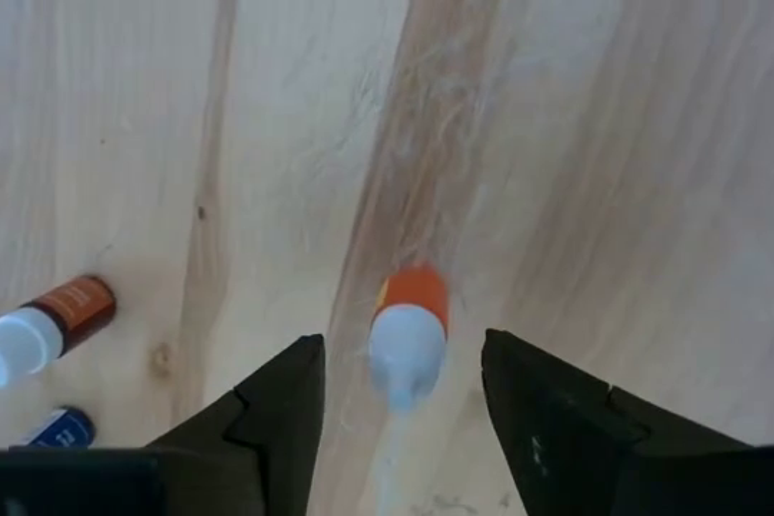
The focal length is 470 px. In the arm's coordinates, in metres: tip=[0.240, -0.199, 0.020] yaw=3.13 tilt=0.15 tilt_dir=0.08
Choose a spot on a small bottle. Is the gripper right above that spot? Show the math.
Small bottle: pixel (35, 334)
Going straight down, the gripper lands at: (399, 343)
Gap right in the image ≈ -0.094 m
Gap up in the image ≈ -0.003 m
Image right, in the arm's axes = (cos(yaw), sin(yaw)) = (cos(3.13), sin(3.13)) = (-1.000, 0.012)
Image up, in the arm's axes = (-sin(yaw), cos(yaw)) = (-0.012, -1.000)
Move = gap right × image right + gap up × image up = -0.094 × (-1.000, 0.012) + (-0.003) × (-0.012, -1.000) = (0.094, 0.002) m
Goal = tip + move = (0.240, -0.199) + (0.094, 0.002) = (0.334, -0.197) m
Length of the move = √(0.094² + 0.002²) = 0.094 m
Lined up (within 0.02 m)? 0.094 ≥ 0.02, so no
